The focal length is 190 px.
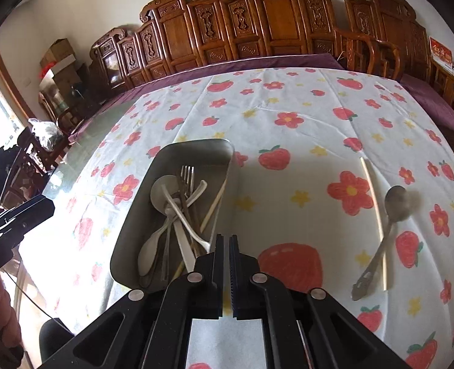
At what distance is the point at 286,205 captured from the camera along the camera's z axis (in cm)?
22.9

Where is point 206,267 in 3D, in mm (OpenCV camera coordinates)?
(-10, 42, 88)

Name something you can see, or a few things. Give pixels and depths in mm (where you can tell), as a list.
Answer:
- pale round-bowled spoon (164, 188): 254 mm
- light wooden chopstick (215, 204)
- grey metal spoon (384, 233)
- metal fork (187, 178): 261 mm

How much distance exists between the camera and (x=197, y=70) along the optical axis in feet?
3.458

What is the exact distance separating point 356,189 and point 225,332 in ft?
0.793

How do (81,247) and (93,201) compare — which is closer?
(81,247)

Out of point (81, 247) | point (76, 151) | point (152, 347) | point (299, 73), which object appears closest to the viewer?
point (152, 347)

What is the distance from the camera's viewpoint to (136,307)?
0.181 ft

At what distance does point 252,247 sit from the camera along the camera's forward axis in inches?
8.13

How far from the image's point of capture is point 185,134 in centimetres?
38.1

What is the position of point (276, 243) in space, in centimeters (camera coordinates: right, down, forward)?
(5.7, 6.7, 20.2)

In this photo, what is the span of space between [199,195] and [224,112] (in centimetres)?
23.0

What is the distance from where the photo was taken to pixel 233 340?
0.144 m

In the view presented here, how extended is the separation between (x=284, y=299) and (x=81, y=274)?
351 mm

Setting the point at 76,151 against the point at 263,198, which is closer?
the point at 263,198

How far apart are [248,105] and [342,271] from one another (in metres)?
0.368

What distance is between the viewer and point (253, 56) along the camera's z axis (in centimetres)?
100.4

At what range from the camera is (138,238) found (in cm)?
22.5
